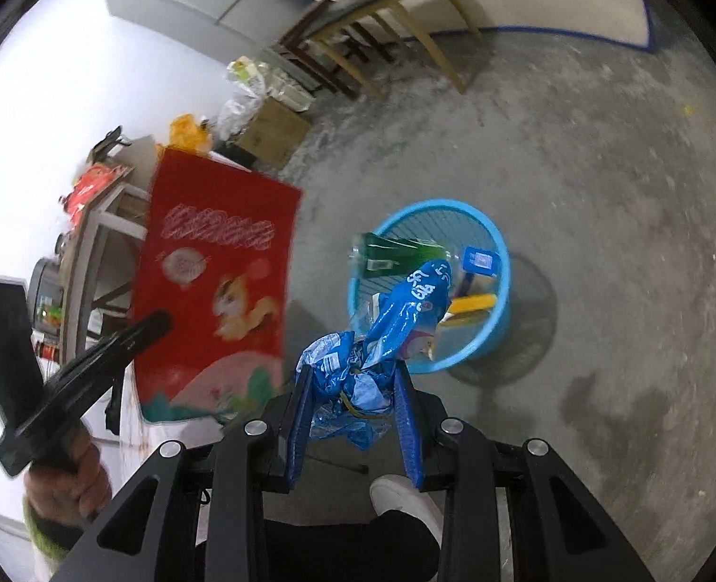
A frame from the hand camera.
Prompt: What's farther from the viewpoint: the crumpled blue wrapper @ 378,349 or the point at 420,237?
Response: point at 420,237

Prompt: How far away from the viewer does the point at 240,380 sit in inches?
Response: 8.9

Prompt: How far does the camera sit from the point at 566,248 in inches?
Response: 17.3

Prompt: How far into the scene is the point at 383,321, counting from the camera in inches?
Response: 4.7

